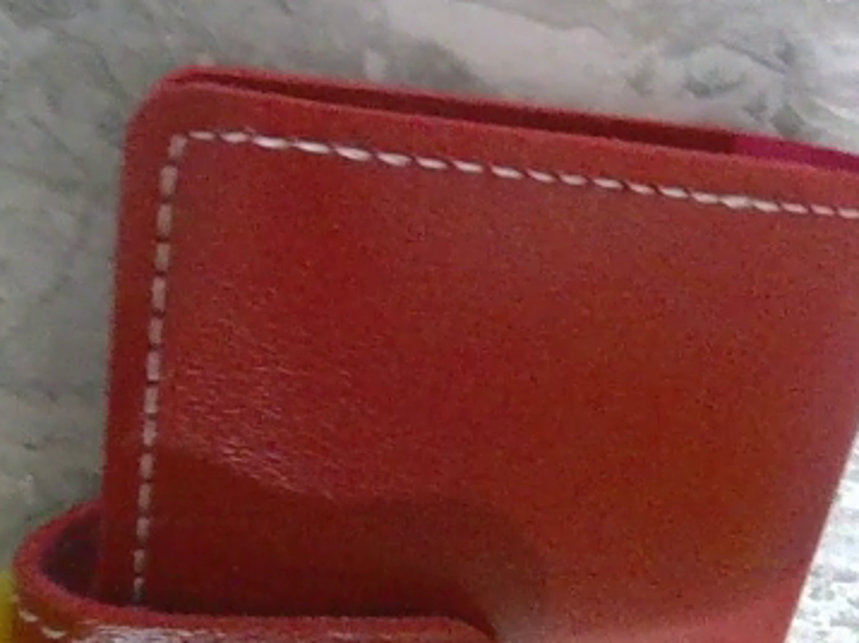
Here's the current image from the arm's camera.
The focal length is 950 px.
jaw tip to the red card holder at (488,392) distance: 3 centimetres.
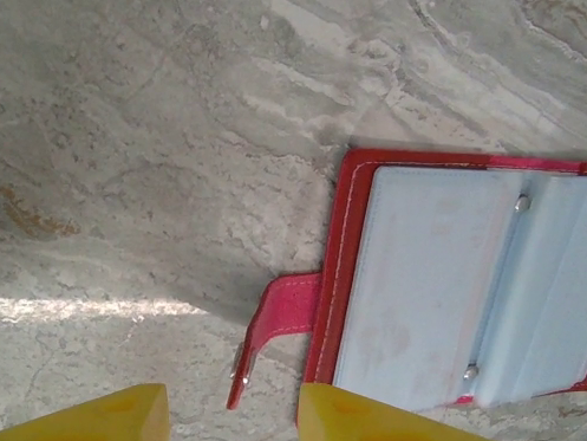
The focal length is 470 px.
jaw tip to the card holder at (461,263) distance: 11 centimetres.
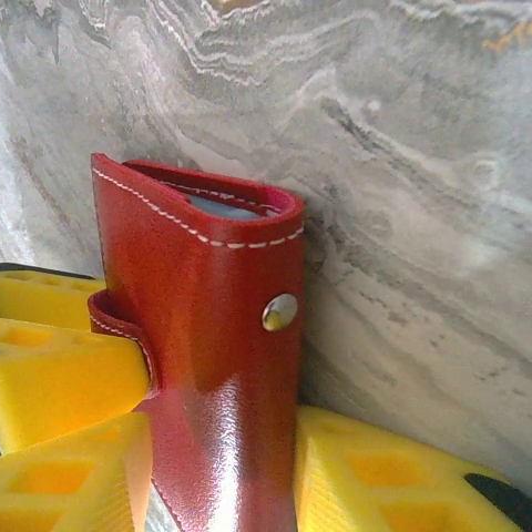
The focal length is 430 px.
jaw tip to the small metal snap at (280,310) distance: 4 centimetres.
